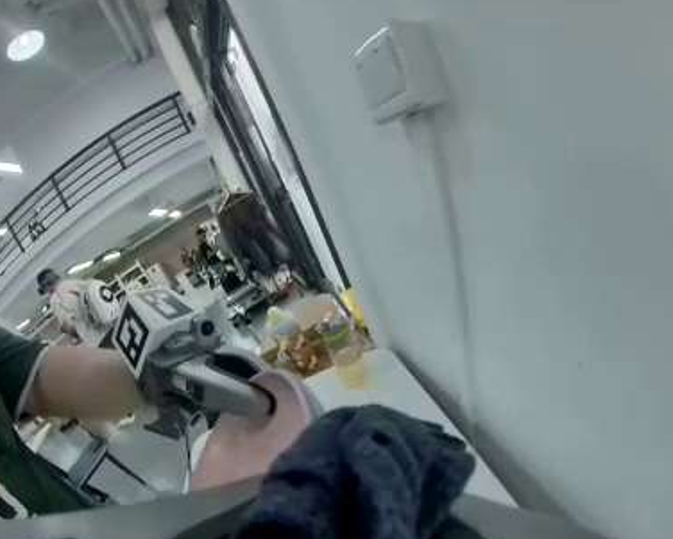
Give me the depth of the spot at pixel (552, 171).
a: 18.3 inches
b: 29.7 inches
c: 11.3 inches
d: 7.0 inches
d
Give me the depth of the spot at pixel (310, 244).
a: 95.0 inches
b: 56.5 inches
a
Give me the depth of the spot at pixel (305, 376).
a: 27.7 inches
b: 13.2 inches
a
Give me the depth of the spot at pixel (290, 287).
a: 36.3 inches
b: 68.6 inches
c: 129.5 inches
c
